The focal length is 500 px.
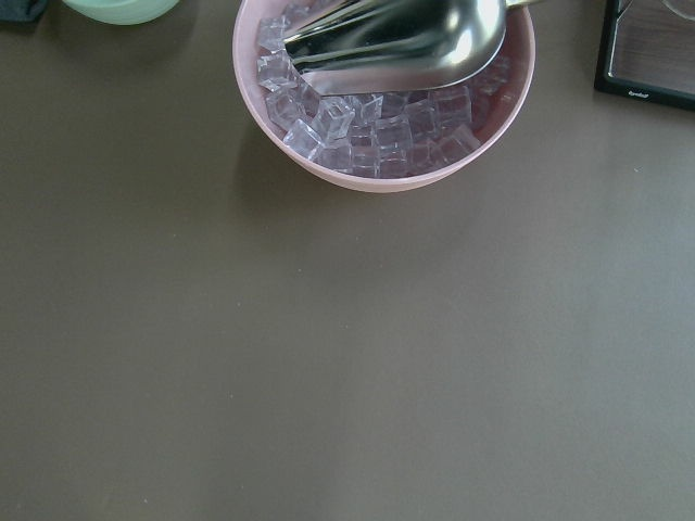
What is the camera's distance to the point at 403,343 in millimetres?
388

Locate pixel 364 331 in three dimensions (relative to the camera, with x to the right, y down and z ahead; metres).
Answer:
(0.012, 0.057, 0.390)

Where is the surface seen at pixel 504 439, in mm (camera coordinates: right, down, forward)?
(116, 134, 373)

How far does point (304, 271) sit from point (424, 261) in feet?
0.314

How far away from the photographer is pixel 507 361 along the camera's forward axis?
38.4 cm

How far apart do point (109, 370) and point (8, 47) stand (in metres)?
0.303

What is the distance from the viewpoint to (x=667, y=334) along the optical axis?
387 mm

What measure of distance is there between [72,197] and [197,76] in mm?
146

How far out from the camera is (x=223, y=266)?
1.315 feet

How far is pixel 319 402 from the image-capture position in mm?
380

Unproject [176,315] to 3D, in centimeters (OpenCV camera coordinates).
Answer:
(-13.5, 4.4, 39.4)

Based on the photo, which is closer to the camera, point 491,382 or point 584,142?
point 491,382

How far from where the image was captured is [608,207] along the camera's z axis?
40.7 centimetres

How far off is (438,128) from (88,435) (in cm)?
34.4

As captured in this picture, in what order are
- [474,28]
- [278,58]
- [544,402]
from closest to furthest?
[474,28], [278,58], [544,402]

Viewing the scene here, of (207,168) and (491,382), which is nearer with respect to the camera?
(491,382)

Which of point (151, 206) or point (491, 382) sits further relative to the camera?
point (151, 206)

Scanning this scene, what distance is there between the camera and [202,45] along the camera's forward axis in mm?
440

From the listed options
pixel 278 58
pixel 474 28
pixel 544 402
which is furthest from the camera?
pixel 544 402

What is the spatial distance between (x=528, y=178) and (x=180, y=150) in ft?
0.950

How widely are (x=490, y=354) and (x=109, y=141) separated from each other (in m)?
0.357

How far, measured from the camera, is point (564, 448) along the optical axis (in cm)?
37.1

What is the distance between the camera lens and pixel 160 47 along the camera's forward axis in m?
0.440
